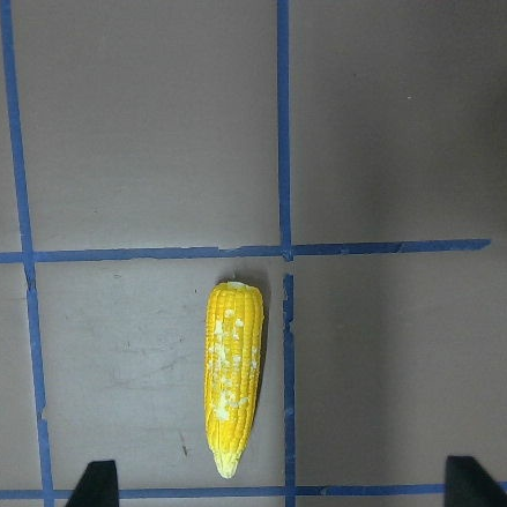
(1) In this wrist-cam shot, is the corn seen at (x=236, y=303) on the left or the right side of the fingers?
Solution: left
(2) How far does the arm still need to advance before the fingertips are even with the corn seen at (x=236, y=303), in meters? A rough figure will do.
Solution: 0.29
